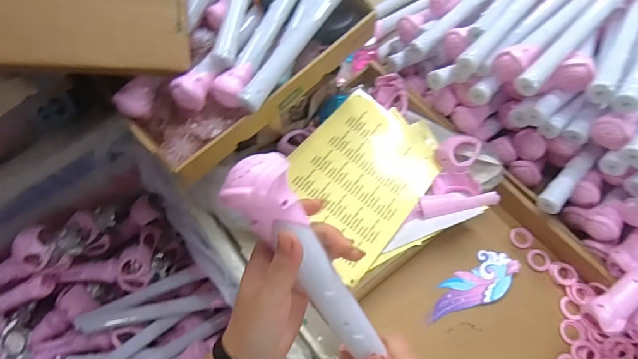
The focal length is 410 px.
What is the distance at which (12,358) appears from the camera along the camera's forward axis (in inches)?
29.18

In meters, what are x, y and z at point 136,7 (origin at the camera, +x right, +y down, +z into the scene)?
(-0.257, -0.242, 0.572)

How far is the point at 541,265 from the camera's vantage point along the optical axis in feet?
2.24

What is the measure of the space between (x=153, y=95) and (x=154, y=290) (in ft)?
1.52

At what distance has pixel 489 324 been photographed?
0.65 meters

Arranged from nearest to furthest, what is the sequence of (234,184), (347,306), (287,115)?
(234,184), (347,306), (287,115)

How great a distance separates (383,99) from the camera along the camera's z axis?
2.589 feet

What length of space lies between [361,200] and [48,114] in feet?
2.13

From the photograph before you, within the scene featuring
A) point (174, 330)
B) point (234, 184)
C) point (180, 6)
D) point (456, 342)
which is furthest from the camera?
point (174, 330)

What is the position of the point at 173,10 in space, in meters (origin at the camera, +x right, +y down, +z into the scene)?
(-0.199, -0.231, 0.555)

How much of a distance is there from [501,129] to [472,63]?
0.20 metres

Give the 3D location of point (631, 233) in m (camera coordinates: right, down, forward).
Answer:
(0.487, 0.084, 0.634)

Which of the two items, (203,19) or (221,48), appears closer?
(221,48)

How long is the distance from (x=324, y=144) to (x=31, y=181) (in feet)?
1.78

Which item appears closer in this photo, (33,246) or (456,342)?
(456,342)

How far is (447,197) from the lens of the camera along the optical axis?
679 millimetres

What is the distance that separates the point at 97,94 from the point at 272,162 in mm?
673

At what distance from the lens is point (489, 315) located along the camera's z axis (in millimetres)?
651

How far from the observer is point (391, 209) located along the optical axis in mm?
685

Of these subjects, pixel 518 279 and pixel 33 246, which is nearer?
pixel 518 279

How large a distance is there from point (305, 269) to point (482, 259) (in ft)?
1.57

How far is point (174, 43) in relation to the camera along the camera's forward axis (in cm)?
57.4

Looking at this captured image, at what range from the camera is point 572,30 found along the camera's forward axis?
0.63m
